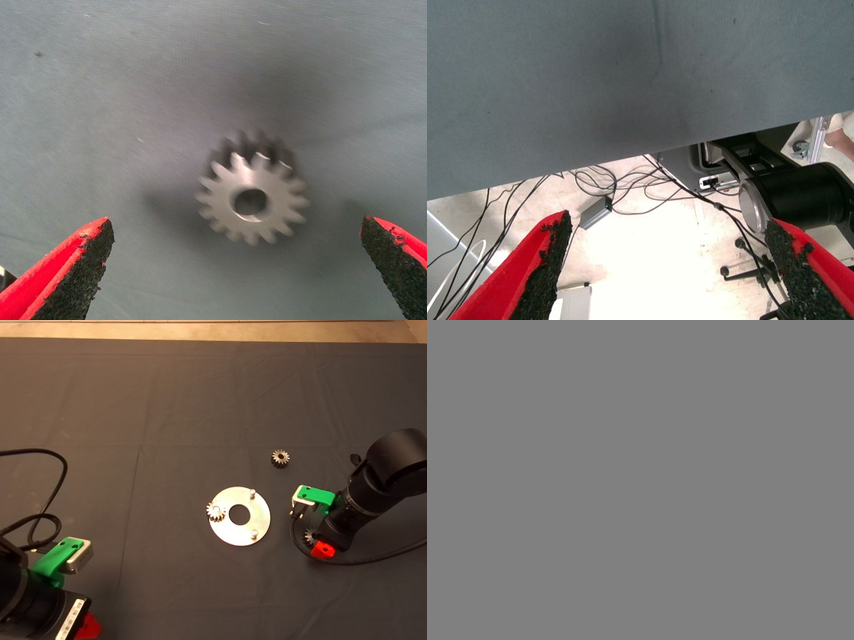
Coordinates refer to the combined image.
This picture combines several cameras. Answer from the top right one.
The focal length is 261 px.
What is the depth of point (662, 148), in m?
0.212
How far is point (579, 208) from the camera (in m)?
1.510
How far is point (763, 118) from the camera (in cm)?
20.4
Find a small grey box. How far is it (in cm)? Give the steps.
Position in the image: (595, 213)
Opposite edges: (578, 225), (612, 200)
Size in pixels = √((612 - 578)² + (225 - 200)²) = 42 px
Physical size ≈ 23.6 cm
Distance from the camera = focal length × physical size / size in pixels = 261 × 23.6 / 42 = 146.7 cm
